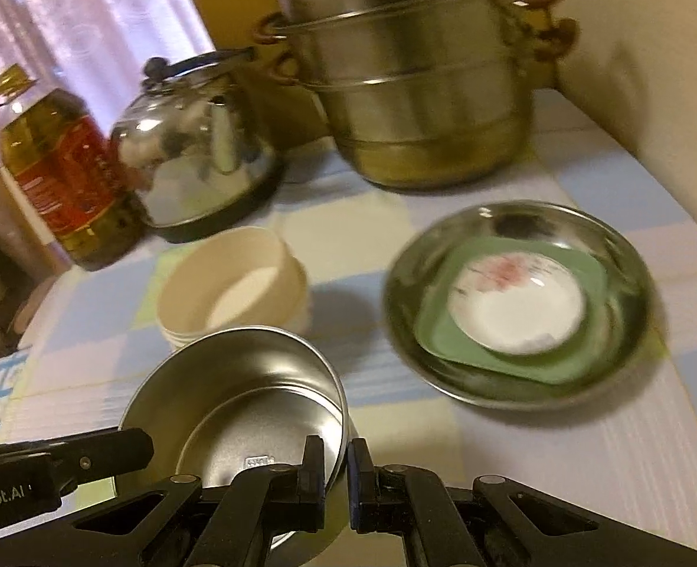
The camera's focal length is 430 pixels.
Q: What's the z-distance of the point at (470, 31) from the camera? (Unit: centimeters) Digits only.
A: 35.8
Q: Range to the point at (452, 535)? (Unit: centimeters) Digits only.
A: 6.4
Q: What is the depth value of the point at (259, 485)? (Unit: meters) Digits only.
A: 0.086
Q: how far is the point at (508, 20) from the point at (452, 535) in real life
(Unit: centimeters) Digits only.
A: 44.8
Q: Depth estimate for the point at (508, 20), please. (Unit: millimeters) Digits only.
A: 361
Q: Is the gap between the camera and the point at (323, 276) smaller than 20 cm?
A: No.
